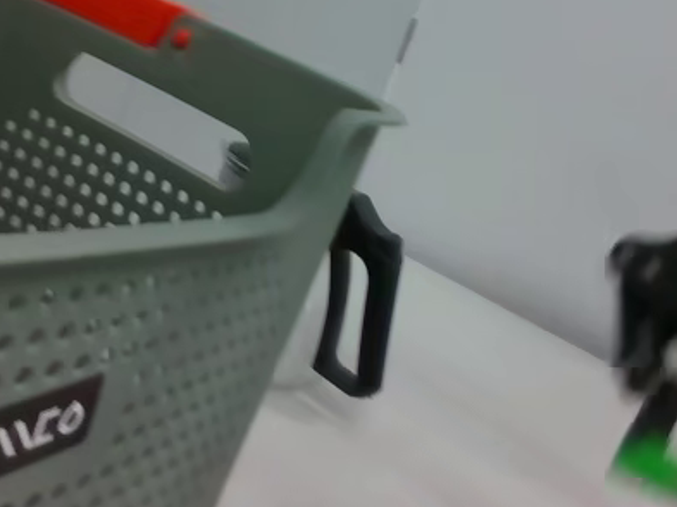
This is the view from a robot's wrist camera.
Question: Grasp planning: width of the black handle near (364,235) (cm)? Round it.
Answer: 4 cm

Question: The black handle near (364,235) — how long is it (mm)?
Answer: 102 mm

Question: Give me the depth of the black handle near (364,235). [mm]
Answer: 564 mm

